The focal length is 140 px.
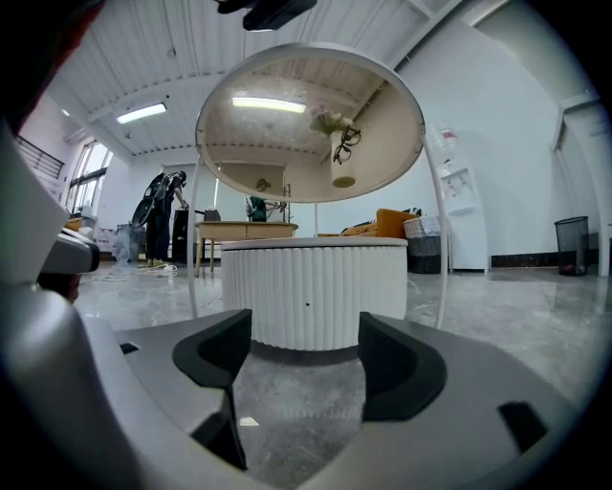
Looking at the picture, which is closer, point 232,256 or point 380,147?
point 232,256

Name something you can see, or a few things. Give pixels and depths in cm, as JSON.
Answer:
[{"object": "white ribbed round drum", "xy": [312, 286], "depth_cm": 16.8}, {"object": "round top tray", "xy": [312, 124], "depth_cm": 25.8}]

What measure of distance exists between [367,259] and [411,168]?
192.6 centimetres

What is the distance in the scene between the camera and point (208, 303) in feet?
1.48

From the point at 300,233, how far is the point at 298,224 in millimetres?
222

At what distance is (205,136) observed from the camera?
0.754 feet

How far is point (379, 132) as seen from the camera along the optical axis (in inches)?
10.12

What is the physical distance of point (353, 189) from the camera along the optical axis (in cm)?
56.0

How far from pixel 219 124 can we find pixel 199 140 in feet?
0.21

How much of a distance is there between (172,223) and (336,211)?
13.567 ft

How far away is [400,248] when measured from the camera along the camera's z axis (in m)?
0.21

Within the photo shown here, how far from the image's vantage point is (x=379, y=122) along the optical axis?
226 mm

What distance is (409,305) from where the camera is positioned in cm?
39.7

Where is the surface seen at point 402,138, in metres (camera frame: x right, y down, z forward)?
(0.225, -0.240, 0.251)

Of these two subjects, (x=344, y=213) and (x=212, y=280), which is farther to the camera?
(x=344, y=213)

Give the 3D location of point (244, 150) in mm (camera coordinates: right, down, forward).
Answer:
(-152, -232, 314)

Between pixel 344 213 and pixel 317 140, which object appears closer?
pixel 317 140

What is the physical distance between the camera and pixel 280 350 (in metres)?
0.23
